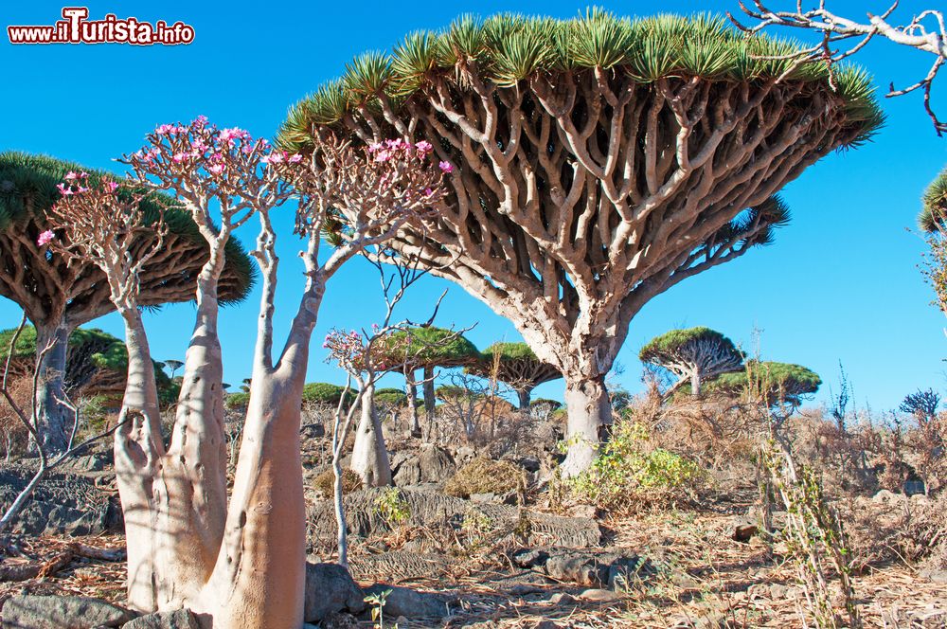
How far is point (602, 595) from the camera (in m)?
4.27
